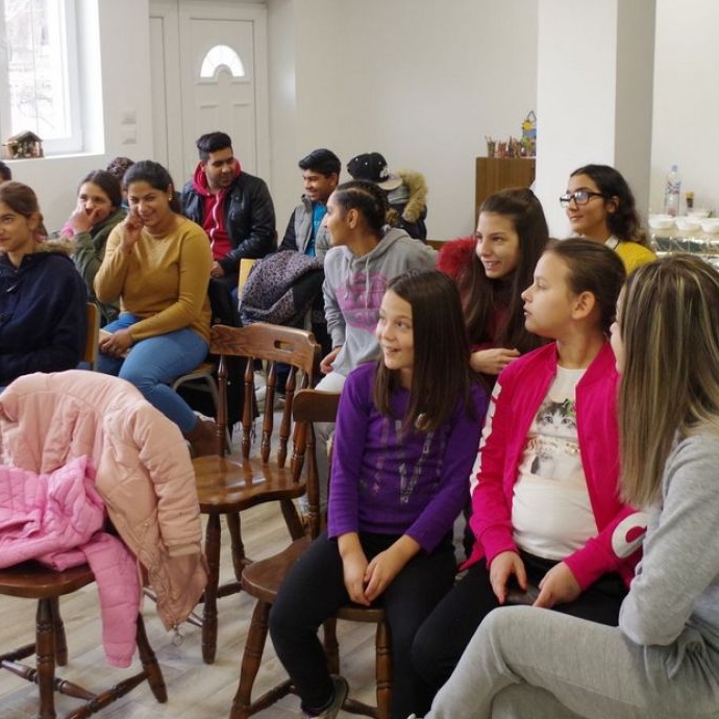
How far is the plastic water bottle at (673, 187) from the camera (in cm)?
666.4
